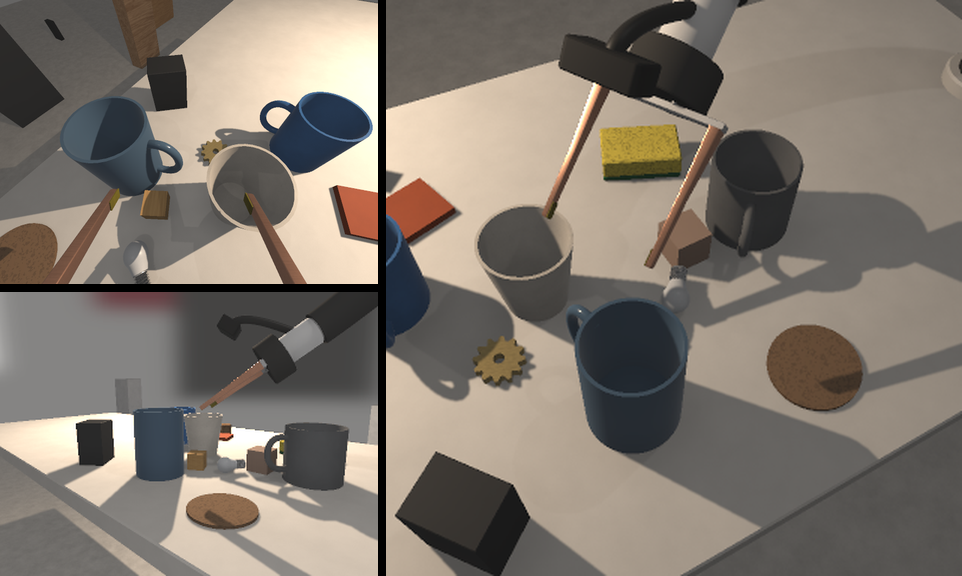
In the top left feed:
In camera coordinates, the bulb at [137, 261] has a depth of 17 centimeters.
From the camera's viewpoint, the closer of the cup at [252, 178] and the gear at [210, 149] is the cup.
From the look of it, the spot at [84, 52] is 195 centimeters from the camera.
In camera coordinates, the block at [155, 205] has a depth of 20 centimeters.
Depth-wise, of the spot at [214, 91] and the coaster at [27, 254], the nearer is the coaster at [27, 254].
From the lens, the mug at [112, 137] is about 23 centimeters away.
The camera is separated from the box at [167, 82] by 27 centimeters.
The distance between the camera and the spot at [133, 132] comes out to 24 centimeters.
